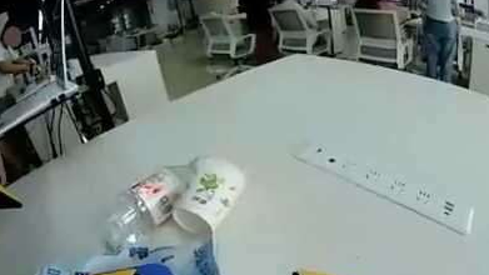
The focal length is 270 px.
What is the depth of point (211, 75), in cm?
358.1
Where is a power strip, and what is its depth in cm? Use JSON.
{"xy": [314, 154], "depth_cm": 39.5}
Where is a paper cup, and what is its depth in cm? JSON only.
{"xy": [216, 183], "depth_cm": 30.1}
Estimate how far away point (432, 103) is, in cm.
45.3
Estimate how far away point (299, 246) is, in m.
0.26
